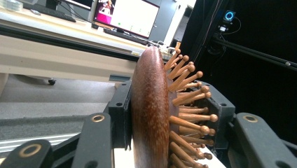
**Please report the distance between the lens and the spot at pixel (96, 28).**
About 134.9 cm.

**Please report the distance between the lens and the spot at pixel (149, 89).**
About 7.2 cm.

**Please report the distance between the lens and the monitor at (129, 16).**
About 152.9 cm.

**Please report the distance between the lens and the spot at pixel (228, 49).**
About 127.9 cm.

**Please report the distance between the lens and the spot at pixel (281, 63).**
About 92.6 cm.

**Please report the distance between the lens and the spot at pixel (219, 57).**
About 135.1 cm.

